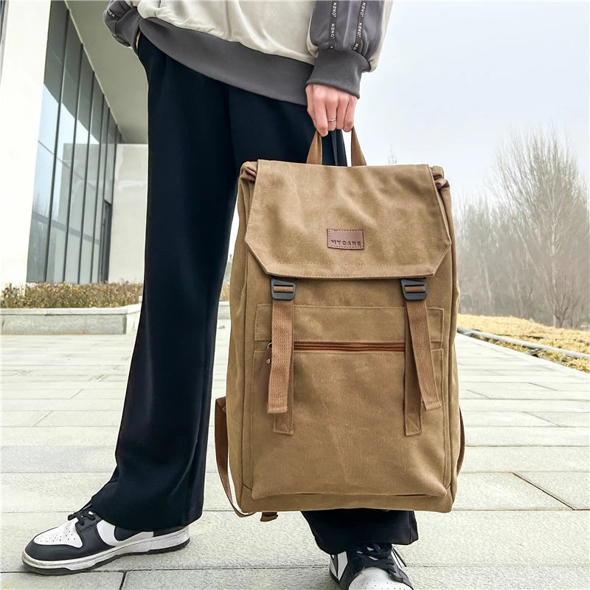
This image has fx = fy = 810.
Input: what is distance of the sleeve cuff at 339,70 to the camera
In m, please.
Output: 1.117 m, roughly.
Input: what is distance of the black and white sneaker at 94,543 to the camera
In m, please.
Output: 1.201 m, roughly.
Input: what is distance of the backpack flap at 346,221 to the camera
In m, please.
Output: 1.082 m, roughly.
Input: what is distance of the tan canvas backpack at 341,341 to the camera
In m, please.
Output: 1.044 m, roughly.
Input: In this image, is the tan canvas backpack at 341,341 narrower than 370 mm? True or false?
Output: True
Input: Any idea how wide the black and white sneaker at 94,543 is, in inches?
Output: I'd say 3.7 in.
